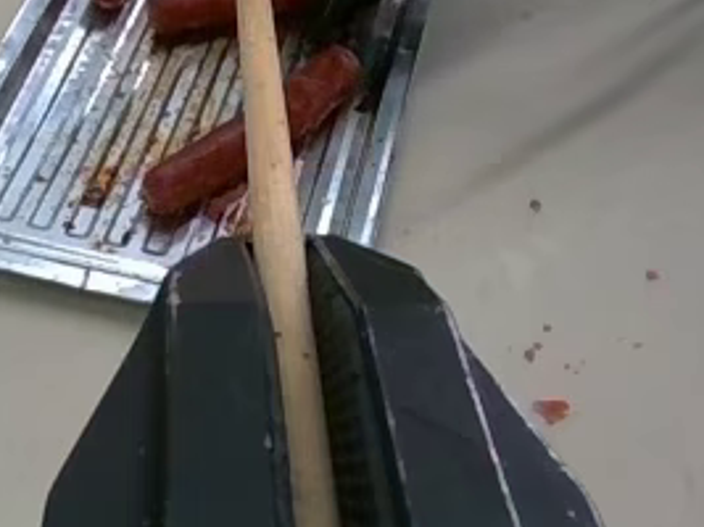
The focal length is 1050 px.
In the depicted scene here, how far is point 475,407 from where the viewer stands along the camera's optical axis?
0.240 feet

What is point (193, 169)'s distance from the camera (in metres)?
0.30

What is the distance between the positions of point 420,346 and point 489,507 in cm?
1.4

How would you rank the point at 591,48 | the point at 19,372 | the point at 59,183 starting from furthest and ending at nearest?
the point at 591,48 > the point at 59,183 > the point at 19,372

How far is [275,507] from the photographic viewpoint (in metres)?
0.06

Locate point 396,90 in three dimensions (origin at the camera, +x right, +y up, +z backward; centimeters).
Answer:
(1.4, 5.6, -34.2)

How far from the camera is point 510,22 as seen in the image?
1.232ft

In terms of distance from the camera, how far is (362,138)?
327 millimetres

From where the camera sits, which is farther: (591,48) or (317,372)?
(591,48)

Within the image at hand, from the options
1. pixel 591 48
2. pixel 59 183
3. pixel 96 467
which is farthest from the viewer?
pixel 591 48

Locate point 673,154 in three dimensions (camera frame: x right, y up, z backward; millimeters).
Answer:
(100, 35, -343)

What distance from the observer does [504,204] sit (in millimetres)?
325

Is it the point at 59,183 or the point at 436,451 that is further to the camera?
the point at 59,183

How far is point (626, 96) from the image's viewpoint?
357mm

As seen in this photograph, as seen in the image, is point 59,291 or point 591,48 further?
point 591,48

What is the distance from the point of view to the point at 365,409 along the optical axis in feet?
0.24

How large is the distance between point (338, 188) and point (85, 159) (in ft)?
0.26

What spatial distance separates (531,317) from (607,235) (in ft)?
0.13

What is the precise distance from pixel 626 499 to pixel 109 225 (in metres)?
0.16

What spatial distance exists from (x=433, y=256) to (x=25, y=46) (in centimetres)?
15.8

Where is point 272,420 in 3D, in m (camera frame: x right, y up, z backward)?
(-0.005, -0.010, -0.069)

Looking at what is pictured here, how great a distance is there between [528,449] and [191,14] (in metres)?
0.30

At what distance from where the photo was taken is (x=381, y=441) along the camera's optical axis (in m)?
0.07
